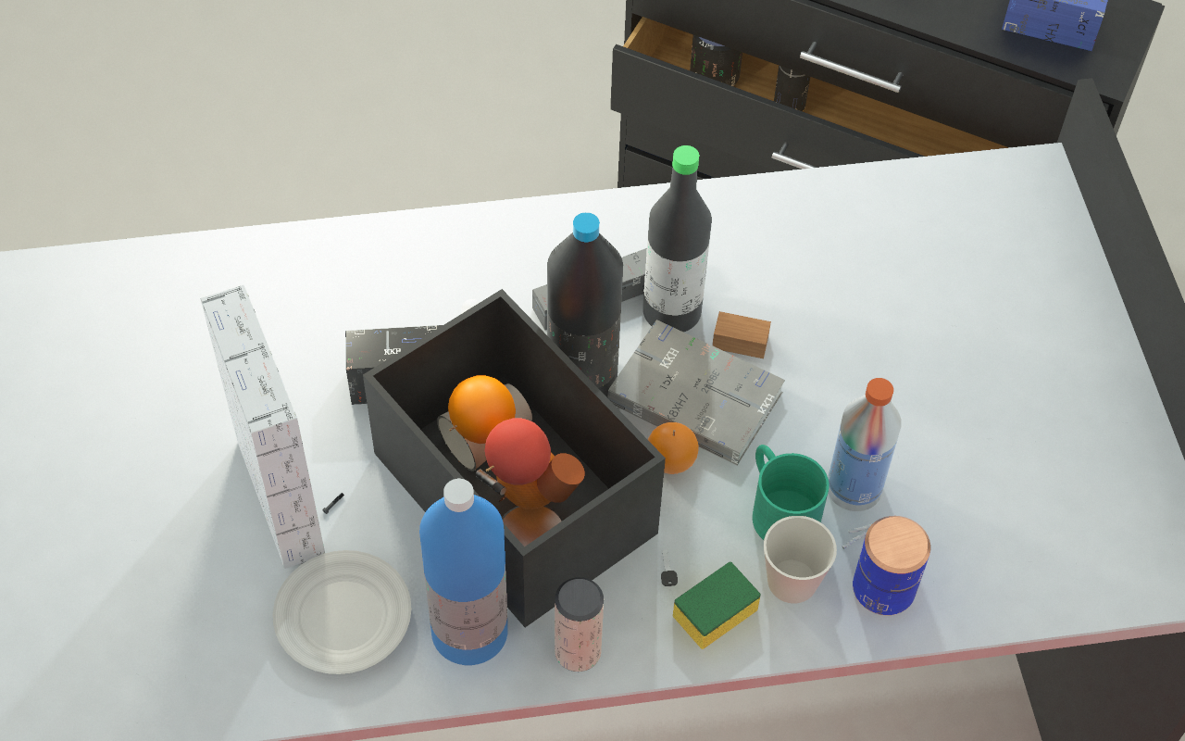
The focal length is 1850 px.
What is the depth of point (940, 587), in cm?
216.5
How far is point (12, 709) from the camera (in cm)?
205.6
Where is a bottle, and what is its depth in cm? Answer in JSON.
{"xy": [465, 575], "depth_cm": 192.1}
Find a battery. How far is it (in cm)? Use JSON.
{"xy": [491, 482], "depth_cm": 213.6}
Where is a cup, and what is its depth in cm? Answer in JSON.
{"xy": [797, 557], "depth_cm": 217.2}
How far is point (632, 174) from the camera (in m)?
3.26
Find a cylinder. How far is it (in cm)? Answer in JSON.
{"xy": [560, 478], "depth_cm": 207.4}
